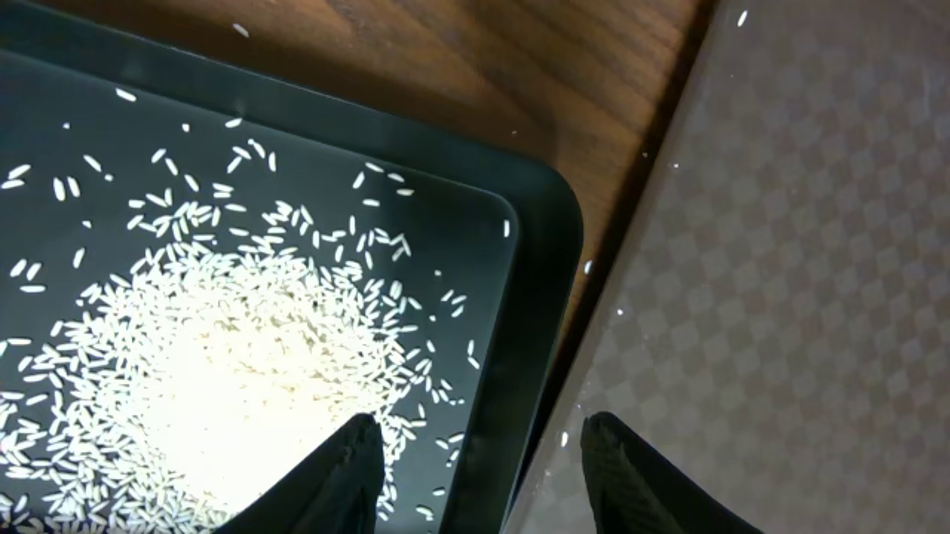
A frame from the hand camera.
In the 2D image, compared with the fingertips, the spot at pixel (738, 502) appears lower.
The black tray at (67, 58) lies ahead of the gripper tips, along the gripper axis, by 9.7 cm.
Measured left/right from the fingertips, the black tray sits 13.2 cm to the left.
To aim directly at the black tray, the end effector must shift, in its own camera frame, up.
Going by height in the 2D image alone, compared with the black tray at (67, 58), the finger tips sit lower.
